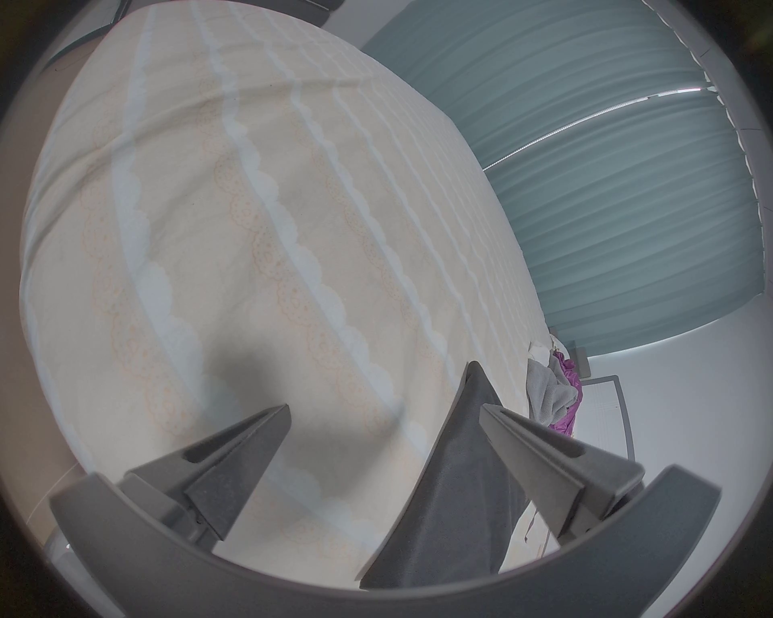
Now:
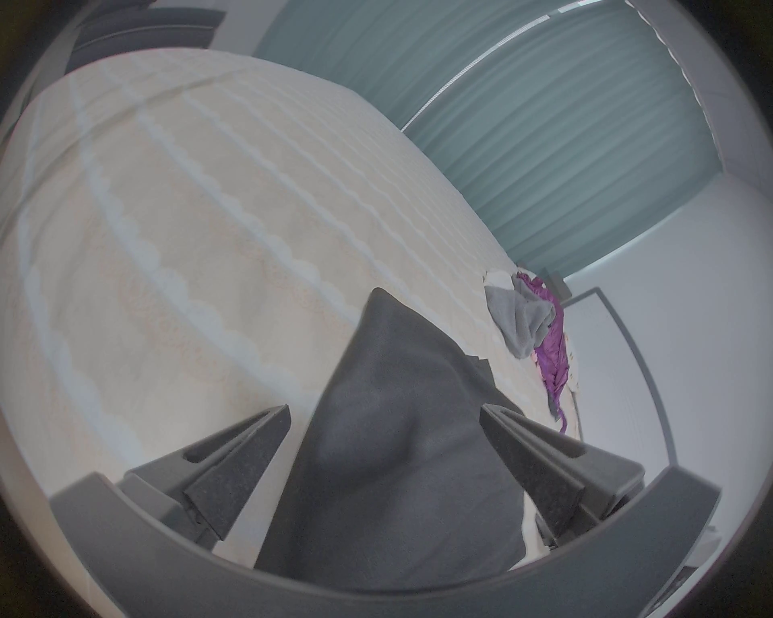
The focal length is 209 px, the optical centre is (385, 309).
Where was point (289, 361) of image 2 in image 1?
[424, 420]
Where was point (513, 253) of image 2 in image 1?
[550, 318]
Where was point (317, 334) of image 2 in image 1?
[440, 399]
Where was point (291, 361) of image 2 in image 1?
[425, 420]
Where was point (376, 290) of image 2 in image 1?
[473, 363]
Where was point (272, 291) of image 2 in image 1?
[420, 359]
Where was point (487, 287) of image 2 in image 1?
[529, 360]
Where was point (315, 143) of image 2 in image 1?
[439, 193]
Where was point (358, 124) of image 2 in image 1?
[460, 168]
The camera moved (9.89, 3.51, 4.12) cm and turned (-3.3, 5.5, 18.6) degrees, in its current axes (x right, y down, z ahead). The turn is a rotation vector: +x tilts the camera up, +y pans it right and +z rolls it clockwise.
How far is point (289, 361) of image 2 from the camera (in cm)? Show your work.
Same point in image 1: (424, 420)
Lens distortion: too large to triangulate
Estimated depth ≈ 11.8 cm
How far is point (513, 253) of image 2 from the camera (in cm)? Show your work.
Same point in image 1: (550, 318)
Lens distortion: too large to triangulate
Estimated depth ≈ 148.4 cm
